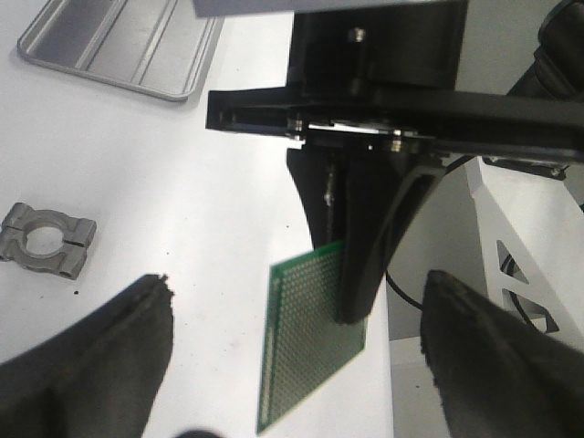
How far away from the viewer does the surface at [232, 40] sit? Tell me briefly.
I'd say 0.468 m.
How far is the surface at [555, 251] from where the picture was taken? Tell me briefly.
Estimated at 0.417 m.
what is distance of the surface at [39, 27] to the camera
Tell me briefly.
Its depth is about 0.394 m.
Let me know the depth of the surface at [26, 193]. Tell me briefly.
0.311 m.
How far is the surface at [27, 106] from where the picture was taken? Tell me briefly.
The depth is 0.352 m.
